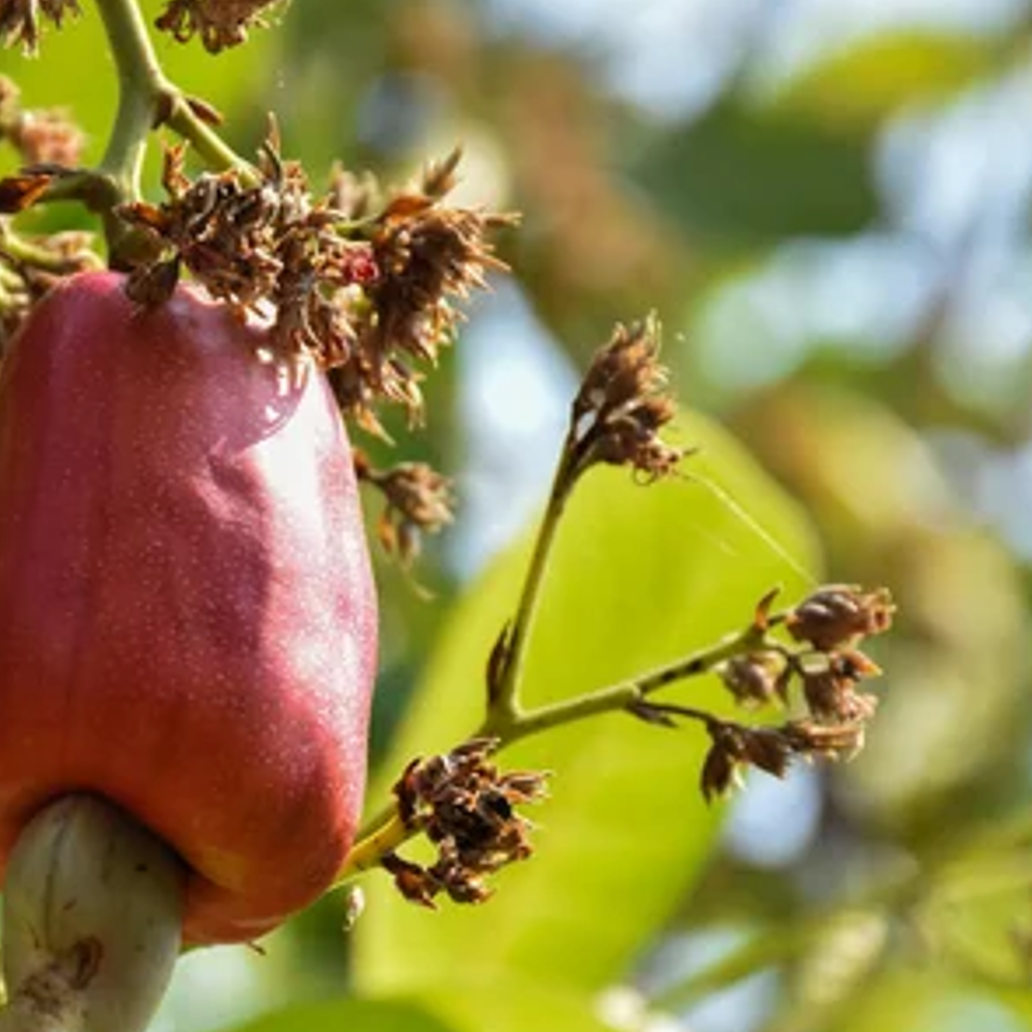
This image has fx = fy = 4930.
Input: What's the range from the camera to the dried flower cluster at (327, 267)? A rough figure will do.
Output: 50 centimeters.
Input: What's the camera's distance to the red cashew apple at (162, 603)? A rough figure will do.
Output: 48 centimeters.
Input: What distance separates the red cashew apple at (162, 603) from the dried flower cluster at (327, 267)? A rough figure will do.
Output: 4 centimeters.
